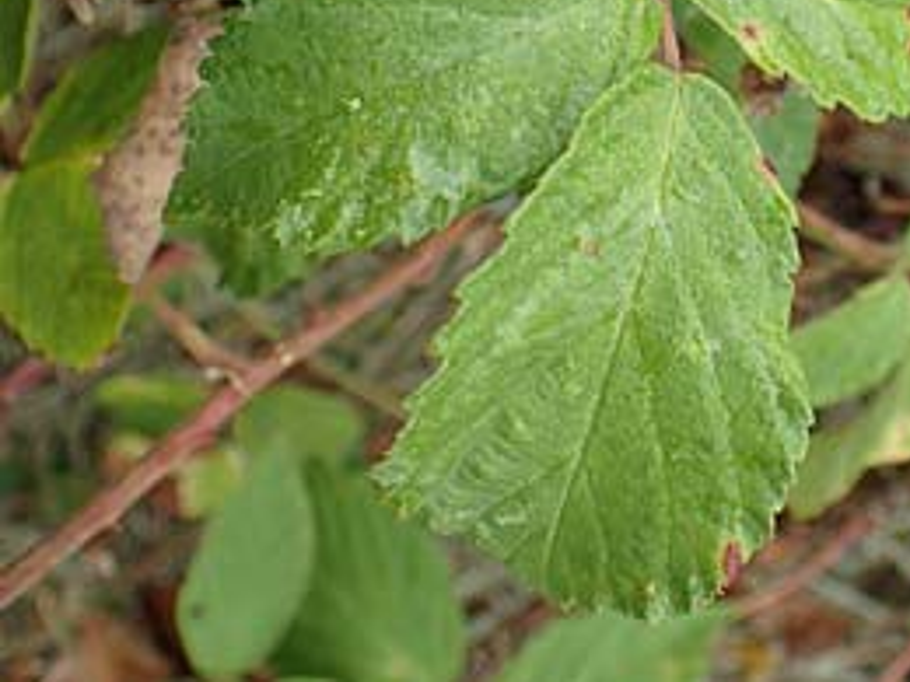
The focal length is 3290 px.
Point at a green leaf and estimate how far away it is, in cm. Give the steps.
Location: (621, 361)
Edge pixels: (558, 599), (705, 82)
Size in pixels = √((705 - 558)² + (599 - 82)²) = 537 px
True size ≈ 5.1 cm
Depth = focal length × true size / size in pixels = 3290 × 5.1 / 537 = 31.2 cm
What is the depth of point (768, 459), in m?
0.312
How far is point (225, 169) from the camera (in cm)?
31.3
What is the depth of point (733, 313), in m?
0.311
